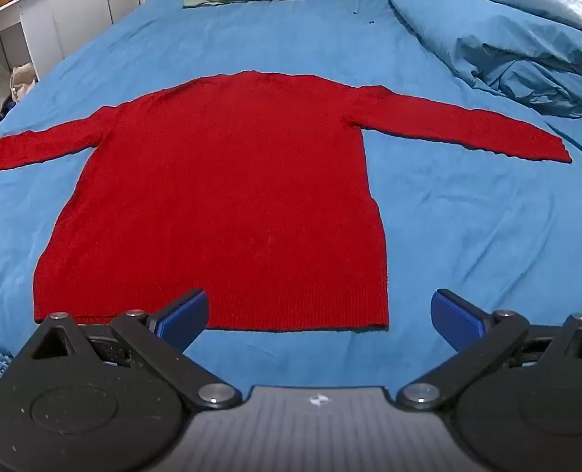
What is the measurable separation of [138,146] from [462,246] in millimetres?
430

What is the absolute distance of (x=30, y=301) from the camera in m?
0.261

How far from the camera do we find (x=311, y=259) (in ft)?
1.086

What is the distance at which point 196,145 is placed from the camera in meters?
0.431

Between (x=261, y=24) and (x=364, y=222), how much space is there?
3.108 feet

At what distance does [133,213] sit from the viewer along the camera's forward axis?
1.099 ft

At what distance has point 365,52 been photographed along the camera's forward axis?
79.7 cm

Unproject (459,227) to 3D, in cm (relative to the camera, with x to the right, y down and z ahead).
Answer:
(20.3, -0.9, 38.5)

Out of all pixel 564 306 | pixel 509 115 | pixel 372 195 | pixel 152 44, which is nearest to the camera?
pixel 564 306

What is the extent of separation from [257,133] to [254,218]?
165 mm

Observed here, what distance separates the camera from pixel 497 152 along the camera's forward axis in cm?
48.1

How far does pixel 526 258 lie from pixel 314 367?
0.286 m

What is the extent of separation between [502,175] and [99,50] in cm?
123.0

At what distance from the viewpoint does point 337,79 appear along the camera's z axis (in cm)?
68.6

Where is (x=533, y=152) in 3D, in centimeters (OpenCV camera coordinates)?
(41.4, -14.0, 47.9)

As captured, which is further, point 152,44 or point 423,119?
point 152,44

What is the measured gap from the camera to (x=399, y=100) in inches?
23.02

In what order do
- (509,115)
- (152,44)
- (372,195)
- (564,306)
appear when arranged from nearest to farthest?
(564,306) → (372,195) → (509,115) → (152,44)

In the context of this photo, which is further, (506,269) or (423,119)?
(423,119)

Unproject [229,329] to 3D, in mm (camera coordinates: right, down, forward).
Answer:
(-51, 76, 275)

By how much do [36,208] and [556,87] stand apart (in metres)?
0.987

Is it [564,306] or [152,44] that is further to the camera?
[152,44]

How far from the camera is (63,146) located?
45.2 centimetres
